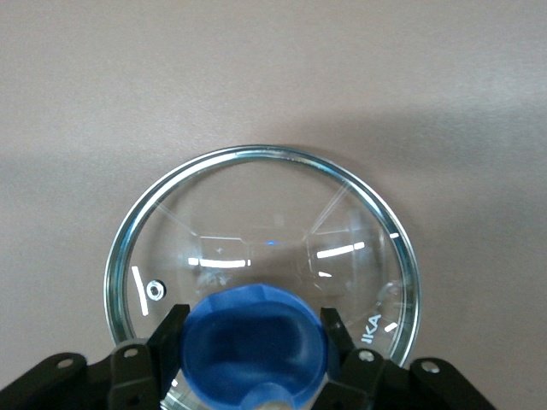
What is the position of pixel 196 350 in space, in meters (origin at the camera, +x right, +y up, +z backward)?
(-0.031, -0.055, -0.128)

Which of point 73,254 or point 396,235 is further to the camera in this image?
point 73,254

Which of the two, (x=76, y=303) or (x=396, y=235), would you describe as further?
(x=76, y=303)

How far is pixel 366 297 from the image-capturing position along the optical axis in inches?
7.45

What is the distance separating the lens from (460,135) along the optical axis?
18.1 centimetres

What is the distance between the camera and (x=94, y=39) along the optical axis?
187mm

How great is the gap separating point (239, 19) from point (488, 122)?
0.480 ft

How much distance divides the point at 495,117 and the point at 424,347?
0.469 ft

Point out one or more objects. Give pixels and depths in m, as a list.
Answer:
- lid [257, 257]: 0.189 m

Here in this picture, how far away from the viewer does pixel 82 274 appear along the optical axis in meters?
0.218

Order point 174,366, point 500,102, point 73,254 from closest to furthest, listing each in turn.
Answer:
point 174,366 < point 500,102 < point 73,254

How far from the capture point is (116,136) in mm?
197

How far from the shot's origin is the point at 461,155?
183 millimetres

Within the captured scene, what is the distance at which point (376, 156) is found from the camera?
0.187m

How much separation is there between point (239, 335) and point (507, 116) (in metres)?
0.177

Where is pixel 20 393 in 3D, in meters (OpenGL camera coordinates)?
(-0.070, -0.051, -0.090)

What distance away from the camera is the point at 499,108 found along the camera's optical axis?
6.96 inches

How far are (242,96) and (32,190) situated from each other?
14.7 centimetres
